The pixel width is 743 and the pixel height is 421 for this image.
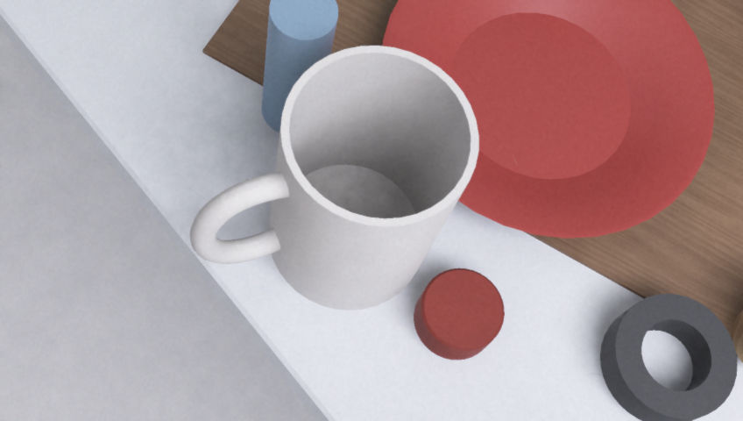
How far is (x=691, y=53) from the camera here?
0.495m

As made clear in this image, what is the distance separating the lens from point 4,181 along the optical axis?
1339mm

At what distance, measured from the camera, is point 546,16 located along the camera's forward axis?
20.07 inches

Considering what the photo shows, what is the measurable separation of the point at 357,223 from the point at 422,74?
0.069 m

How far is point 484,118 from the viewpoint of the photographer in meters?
0.483

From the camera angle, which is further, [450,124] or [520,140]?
[520,140]

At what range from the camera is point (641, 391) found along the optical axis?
0.427 meters

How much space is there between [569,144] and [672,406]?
5.26 inches

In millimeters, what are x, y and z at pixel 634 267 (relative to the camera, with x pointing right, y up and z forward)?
(124, -27, 469)

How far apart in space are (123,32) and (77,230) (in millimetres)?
898

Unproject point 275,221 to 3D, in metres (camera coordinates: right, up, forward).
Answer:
(-0.040, -0.005, 0.412)

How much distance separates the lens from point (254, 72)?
1.572ft

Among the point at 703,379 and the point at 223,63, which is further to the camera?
the point at 223,63

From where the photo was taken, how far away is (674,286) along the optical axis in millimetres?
468

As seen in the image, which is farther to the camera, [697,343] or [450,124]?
[697,343]

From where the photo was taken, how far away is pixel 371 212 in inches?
18.08

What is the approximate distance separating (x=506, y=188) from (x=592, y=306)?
0.068 m
